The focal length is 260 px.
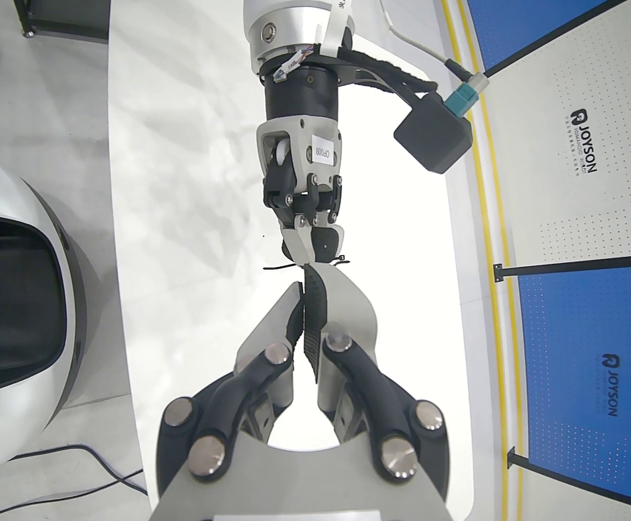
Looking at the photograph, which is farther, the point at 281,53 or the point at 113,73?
the point at 113,73

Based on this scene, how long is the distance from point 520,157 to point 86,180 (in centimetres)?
209.5

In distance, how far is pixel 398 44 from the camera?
4.542 ft

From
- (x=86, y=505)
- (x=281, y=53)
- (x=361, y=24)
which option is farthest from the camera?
(x=361, y=24)

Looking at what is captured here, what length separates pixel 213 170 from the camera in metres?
0.307

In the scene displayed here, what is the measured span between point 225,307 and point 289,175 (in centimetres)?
18.9

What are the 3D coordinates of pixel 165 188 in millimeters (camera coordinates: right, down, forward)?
(-164, -75, 277)

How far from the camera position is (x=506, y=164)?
5.293 feet

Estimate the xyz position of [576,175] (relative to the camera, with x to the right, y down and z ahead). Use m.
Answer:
(1.396, -0.455, 1.330)

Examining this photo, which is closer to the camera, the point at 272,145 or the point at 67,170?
the point at 272,145

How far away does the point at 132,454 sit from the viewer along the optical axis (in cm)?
62.3

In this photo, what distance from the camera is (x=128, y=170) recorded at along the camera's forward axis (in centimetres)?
26.1

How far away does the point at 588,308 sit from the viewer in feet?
4.318

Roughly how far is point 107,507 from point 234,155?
88.4cm

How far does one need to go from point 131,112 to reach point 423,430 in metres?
0.360

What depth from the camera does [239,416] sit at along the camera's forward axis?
2.53 inches

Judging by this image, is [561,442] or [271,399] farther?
[561,442]

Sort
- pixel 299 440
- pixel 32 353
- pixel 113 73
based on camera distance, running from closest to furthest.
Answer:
pixel 113 73 < pixel 299 440 < pixel 32 353

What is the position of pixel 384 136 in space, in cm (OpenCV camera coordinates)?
(12.0, -21.8, 47.1)

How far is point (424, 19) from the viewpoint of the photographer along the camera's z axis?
5.095 ft

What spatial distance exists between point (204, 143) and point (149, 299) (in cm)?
18.7

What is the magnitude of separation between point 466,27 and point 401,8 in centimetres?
61.0

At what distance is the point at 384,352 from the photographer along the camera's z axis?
43.0 cm
